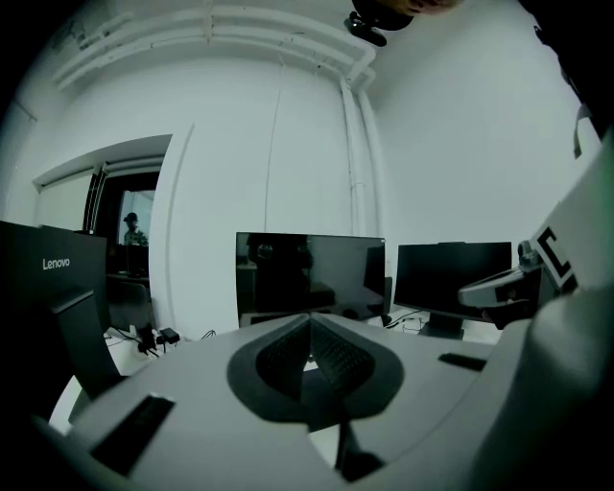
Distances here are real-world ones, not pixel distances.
[INFO] Distance (the spot at pixel 388,264, the spot at pixel 337,208): 48.1 centimeters
[INFO] depth at the spot at pixel 333,135: 84.0 centimeters
[INFO] true distance the spot at pixel 363,168 to the spot at pixel 340,237: 59.4 centimeters
[INFO] the spot at pixel 363,168 distance from viewpoint: 84.2 centimeters
[INFO] farther object (the spot at pixel 388,264 | the spot at pixel 340,237): the spot at pixel 388,264
